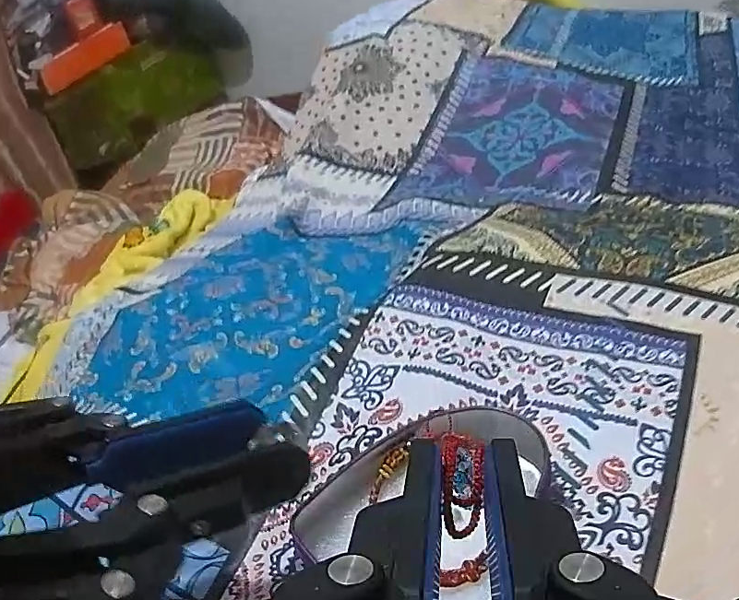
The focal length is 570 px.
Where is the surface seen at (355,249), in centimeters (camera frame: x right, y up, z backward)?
(-1.1, 3.9, -43.5)

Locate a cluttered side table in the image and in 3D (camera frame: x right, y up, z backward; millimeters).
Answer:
(120, 78), at (-740, 636, -1459)

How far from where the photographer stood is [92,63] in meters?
1.398

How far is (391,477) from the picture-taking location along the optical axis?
219 mm

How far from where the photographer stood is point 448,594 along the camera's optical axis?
173 mm

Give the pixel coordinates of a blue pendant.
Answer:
(461,475)

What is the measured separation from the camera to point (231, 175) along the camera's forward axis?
1.023m

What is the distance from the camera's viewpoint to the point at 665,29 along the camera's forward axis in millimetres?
638

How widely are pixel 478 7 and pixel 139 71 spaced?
1.176m

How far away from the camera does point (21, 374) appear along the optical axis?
53.8 cm

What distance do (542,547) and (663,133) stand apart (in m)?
0.552

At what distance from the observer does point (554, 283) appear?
305mm

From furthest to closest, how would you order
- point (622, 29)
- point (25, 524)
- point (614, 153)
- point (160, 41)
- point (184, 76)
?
point (184, 76) > point (160, 41) > point (622, 29) > point (614, 153) > point (25, 524)

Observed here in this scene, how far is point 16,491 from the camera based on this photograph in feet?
0.454

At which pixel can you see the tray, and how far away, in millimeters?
(332, 502), 205 millimeters

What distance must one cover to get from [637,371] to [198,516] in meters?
0.208

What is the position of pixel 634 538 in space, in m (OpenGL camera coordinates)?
(0.101, -0.094, -0.191)

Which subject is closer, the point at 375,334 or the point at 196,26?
the point at 375,334

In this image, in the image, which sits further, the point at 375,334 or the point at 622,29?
the point at 622,29

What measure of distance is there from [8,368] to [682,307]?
836mm
